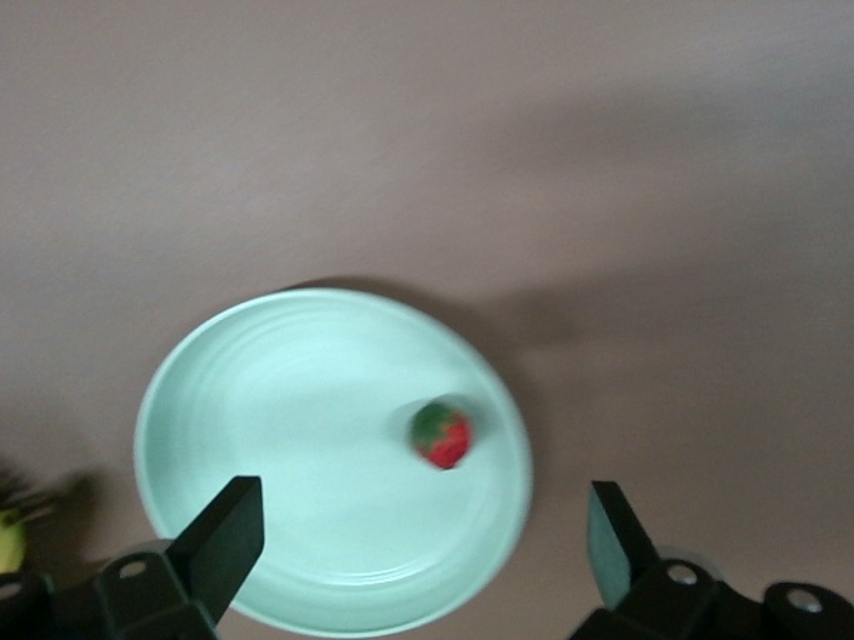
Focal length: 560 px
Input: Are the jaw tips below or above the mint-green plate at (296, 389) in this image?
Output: below
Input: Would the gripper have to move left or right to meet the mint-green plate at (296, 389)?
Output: left
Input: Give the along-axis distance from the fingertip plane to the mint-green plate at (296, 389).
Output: 12.4cm
